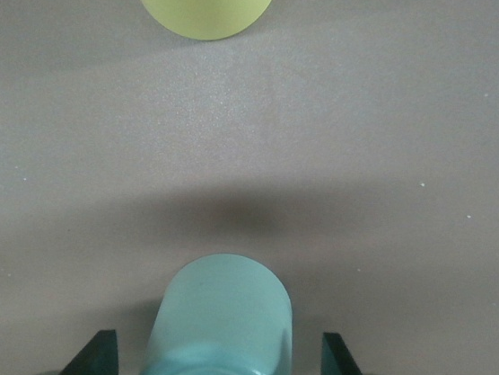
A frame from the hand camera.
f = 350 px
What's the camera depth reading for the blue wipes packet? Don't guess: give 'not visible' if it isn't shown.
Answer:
not visible
